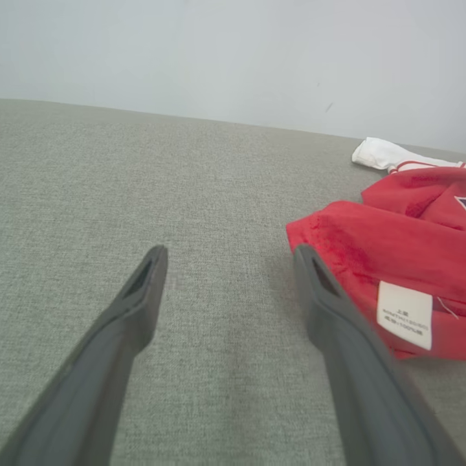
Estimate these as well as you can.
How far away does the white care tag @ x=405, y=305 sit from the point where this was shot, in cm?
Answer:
15.4 centimeters
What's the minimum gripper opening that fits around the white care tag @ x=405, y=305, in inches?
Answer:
1.0 inches
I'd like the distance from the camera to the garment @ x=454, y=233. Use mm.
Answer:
166 millimeters
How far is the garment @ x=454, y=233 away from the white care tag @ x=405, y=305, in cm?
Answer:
5.1 centimeters
